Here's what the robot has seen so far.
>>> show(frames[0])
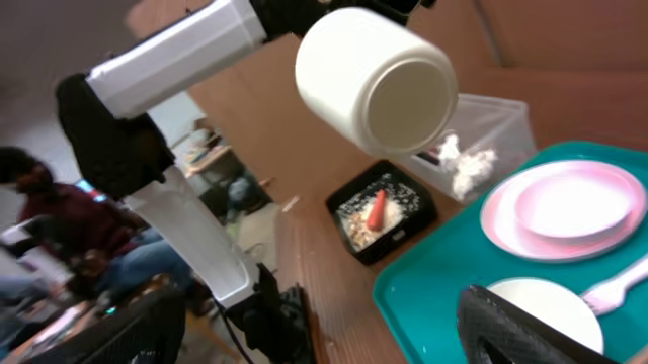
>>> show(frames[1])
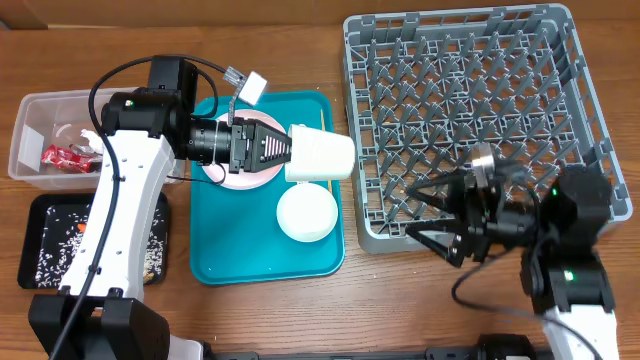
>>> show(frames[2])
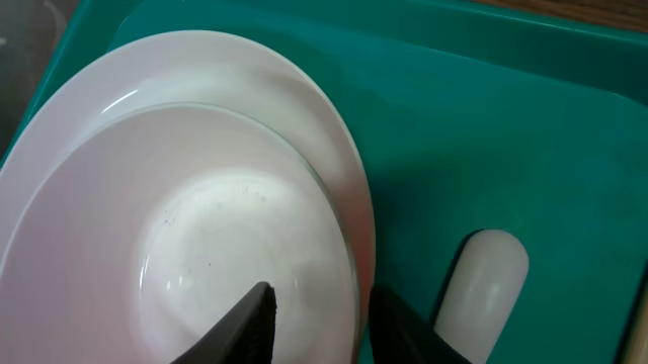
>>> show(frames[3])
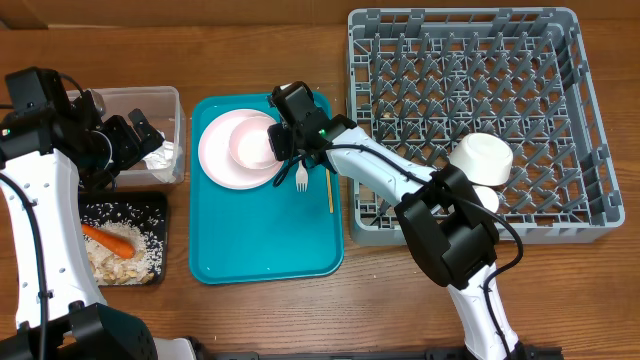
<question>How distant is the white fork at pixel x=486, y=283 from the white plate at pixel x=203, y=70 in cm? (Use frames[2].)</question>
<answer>approx 14.6 cm</answer>
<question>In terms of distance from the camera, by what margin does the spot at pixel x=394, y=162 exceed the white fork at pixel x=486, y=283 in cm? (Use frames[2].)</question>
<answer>The spot at pixel x=394, y=162 is 2.3 cm farther back.</answer>
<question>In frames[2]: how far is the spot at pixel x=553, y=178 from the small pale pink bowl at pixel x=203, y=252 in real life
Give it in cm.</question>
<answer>Just about 13.9 cm.</answer>
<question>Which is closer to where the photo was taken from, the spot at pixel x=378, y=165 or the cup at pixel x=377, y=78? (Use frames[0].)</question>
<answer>Closer: the cup at pixel x=377, y=78</answer>
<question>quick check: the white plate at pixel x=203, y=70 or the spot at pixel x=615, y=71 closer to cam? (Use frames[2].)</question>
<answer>Should be the spot at pixel x=615, y=71.</answer>
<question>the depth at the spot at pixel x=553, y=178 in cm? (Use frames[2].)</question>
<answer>That's 12.1 cm.</answer>
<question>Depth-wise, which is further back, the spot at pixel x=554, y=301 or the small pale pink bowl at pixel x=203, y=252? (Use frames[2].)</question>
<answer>It's the small pale pink bowl at pixel x=203, y=252.</answer>
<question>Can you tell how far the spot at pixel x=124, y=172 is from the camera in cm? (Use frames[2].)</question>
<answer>Estimated at 13.3 cm.</answer>
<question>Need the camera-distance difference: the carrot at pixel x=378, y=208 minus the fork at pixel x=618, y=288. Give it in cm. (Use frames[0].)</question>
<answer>It's 38.6 cm deeper.</answer>
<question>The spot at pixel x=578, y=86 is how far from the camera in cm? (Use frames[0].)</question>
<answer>It's about 67.4 cm away.</answer>
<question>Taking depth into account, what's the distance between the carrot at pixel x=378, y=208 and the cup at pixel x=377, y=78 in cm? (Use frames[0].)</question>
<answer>That's roughly 60.2 cm.</answer>
